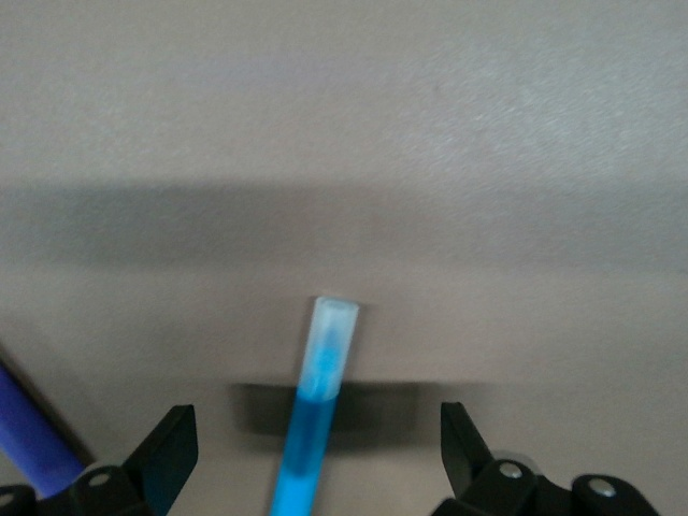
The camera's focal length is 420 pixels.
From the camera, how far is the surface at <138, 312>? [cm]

15.5 centimeters

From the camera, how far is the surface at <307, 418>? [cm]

15.1 centimeters

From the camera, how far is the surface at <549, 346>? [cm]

15.3 centimeters

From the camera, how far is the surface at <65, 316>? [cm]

15.6 centimeters

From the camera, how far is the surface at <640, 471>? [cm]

16.3 centimeters

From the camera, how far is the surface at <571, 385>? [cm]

15.6 centimeters

